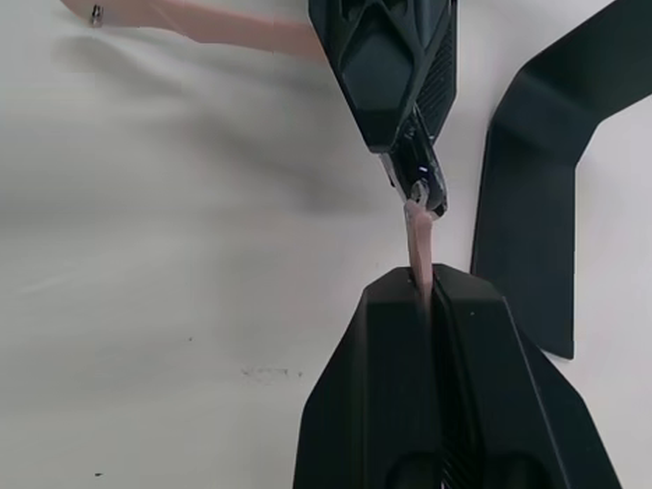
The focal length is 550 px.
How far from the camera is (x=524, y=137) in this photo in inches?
9.27

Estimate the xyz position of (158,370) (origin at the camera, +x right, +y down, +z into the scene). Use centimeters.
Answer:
(-4.3, 3.2, 14.5)

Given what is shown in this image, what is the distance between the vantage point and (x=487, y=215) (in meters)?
0.21

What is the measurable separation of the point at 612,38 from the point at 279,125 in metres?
0.13

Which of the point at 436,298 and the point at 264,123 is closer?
the point at 436,298

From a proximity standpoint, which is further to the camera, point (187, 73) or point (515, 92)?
point (515, 92)

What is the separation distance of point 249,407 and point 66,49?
11.4 cm

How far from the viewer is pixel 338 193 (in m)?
0.18

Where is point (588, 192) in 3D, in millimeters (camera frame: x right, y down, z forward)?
(127, -25, 255)

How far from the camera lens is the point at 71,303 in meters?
0.14

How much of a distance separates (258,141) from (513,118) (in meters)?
0.12

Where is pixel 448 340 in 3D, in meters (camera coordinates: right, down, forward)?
(0.016, 0.012, 0.070)

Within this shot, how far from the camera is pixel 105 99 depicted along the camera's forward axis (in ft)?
0.52

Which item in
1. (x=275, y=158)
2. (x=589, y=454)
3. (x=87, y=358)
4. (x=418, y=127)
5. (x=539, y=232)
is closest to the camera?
(x=589, y=454)

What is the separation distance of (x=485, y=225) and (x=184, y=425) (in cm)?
13.1

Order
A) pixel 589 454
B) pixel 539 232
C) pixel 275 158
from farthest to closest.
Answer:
pixel 539 232
pixel 275 158
pixel 589 454

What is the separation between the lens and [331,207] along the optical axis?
0.597 feet

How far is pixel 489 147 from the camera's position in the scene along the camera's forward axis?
0.23m

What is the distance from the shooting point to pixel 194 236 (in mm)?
159

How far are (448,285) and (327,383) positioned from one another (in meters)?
0.02

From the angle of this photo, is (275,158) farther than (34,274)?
Yes

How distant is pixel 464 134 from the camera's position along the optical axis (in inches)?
8.92
